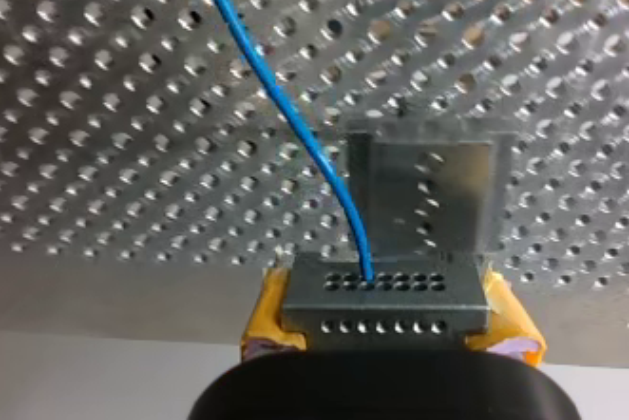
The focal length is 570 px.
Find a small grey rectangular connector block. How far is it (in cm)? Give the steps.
Pixel: (415, 310)
Edge pixels: (284, 302), (485, 302)
Apparent span = 485 − 284 = 201 px
Real span ≈ 4.0 cm
Depth = focal length × real span ÷ apparent span = 570 × 4.0 ÷ 201 = 11.3 cm
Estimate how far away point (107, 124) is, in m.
0.274
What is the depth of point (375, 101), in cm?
26.4
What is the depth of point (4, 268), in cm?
32.7
